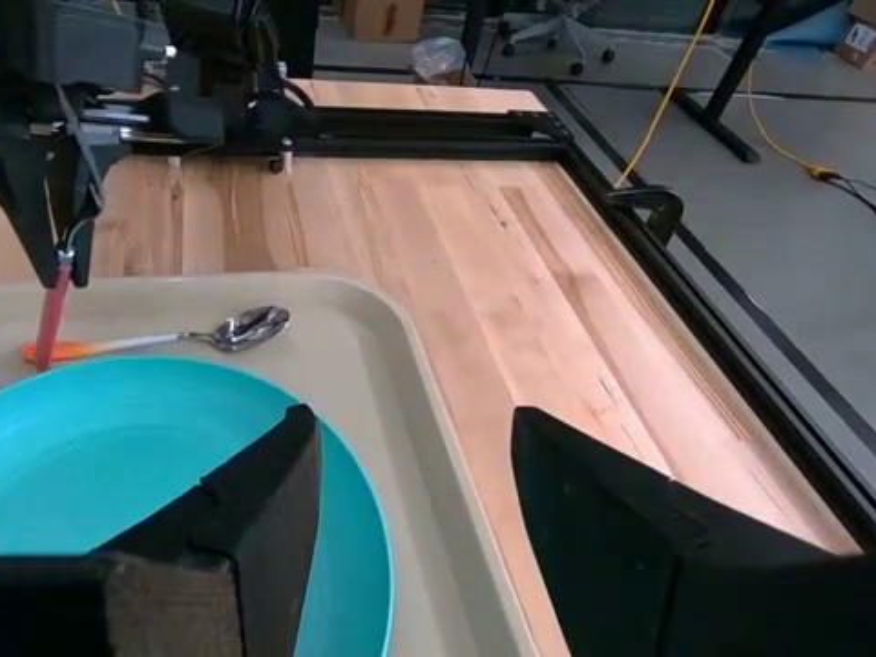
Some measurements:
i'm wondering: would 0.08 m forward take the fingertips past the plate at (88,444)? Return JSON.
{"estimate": false}

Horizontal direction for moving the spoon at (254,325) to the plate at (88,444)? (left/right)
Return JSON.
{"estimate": "left"}

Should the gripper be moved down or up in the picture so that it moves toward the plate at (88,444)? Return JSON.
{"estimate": "down"}

